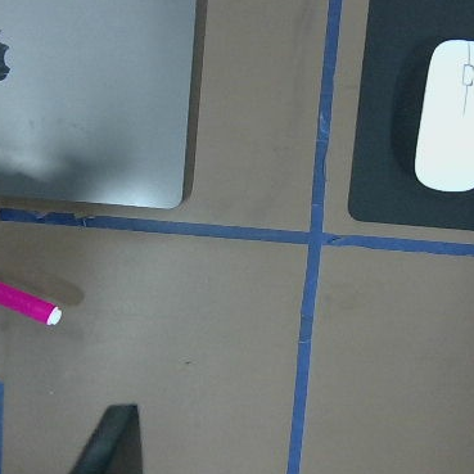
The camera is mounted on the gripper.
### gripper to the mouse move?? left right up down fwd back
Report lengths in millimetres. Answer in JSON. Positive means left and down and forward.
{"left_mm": -127, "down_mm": -101, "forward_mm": 290}

